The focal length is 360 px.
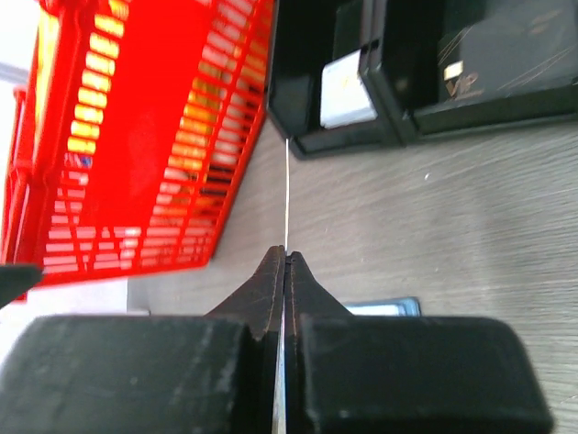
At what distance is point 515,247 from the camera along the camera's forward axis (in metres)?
0.226

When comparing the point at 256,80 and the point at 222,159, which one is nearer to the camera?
the point at 256,80

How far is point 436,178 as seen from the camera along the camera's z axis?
10.72 inches

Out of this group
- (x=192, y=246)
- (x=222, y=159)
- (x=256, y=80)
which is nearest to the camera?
(x=256, y=80)

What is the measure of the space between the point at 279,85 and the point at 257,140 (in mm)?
139

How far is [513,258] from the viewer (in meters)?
0.227

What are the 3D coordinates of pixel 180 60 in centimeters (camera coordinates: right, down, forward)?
(-10.6, -15.3, 34.8)

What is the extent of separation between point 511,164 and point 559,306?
0.091 meters

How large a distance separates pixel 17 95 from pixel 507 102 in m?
0.612

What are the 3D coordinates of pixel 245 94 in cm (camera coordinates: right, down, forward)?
(-5.1, -14.3, 41.6)

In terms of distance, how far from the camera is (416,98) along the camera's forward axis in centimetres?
25.0

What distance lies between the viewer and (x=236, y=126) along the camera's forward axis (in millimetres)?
432

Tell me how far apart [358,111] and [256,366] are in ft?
0.939

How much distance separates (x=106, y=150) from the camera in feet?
1.139

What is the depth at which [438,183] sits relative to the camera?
270mm

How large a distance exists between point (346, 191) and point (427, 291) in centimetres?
11.9

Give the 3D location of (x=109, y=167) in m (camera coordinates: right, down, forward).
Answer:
(-0.179, -0.049, 0.357)

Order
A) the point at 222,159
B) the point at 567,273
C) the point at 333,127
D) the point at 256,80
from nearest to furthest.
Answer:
the point at 567,273
the point at 333,127
the point at 256,80
the point at 222,159

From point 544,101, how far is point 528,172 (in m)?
0.050

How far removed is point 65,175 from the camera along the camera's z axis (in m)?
0.333

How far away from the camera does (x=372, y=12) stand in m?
0.235

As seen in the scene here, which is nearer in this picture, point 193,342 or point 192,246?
point 193,342
